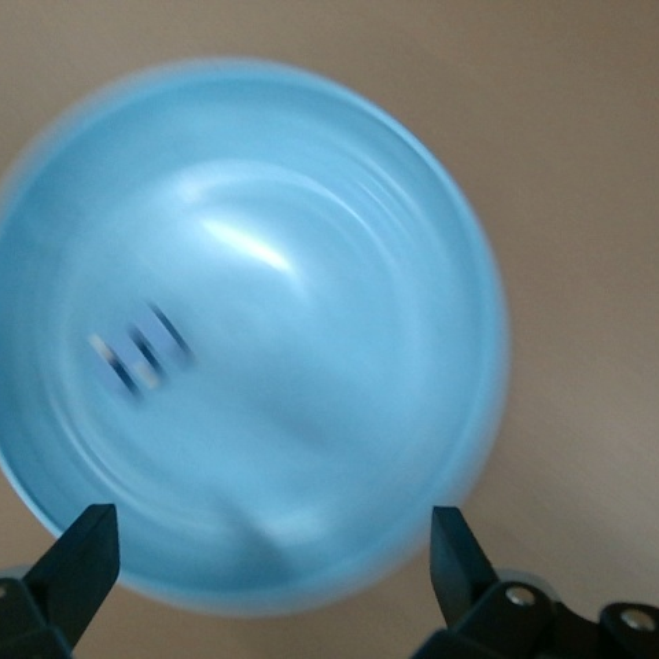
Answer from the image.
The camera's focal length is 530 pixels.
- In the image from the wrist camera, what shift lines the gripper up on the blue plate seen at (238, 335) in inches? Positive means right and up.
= [-0.7, 2.3]
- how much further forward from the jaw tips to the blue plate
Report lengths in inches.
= 2.2
